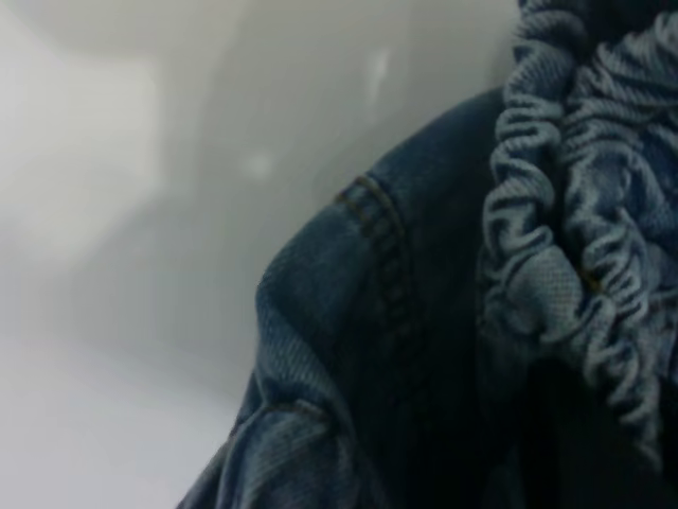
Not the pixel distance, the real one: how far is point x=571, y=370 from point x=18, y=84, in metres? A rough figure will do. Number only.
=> 0.14
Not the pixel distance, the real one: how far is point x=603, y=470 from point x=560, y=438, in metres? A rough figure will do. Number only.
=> 0.01
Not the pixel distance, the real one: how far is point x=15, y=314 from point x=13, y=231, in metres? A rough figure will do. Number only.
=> 0.02
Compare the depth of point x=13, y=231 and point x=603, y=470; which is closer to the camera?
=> point x=603, y=470
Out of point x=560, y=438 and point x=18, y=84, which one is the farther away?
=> point x=18, y=84
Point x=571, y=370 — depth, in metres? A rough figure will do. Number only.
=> 0.12
